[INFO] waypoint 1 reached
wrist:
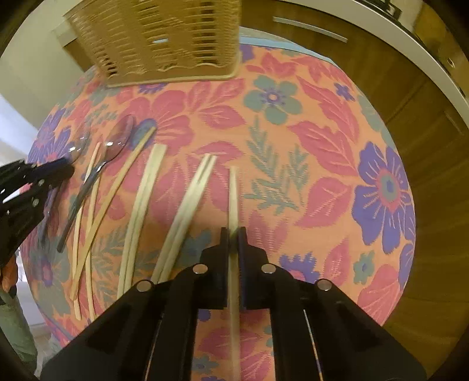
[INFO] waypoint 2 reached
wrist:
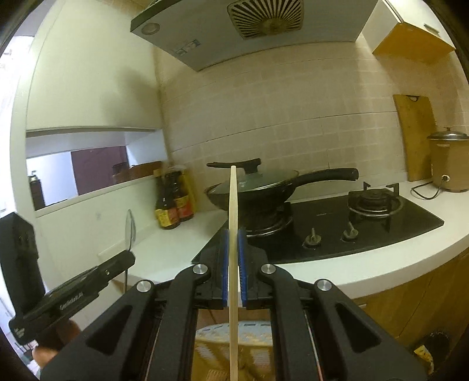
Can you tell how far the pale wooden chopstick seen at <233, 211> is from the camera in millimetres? It's about 135 millimetres away.
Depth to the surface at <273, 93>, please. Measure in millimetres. Roughly 753 millimetres from the viewpoint.
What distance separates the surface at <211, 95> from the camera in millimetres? Around 839 millimetres.
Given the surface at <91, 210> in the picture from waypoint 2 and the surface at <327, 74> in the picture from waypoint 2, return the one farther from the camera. The more distant is the surface at <327, 74> in the picture from waypoint 2.
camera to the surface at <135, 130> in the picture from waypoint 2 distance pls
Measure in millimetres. Around 795 millimetres.
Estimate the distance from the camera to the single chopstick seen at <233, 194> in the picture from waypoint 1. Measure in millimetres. It's roughly 137 millimetres from the lens.
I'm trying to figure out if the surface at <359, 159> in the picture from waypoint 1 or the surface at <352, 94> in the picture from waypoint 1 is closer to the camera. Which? Should be the surface at <359, 159> in the picture from waypoint 1.
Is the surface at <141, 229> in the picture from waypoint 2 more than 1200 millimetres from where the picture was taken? nope
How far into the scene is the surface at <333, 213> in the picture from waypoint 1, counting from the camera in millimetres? 133 millimetres, roughly.
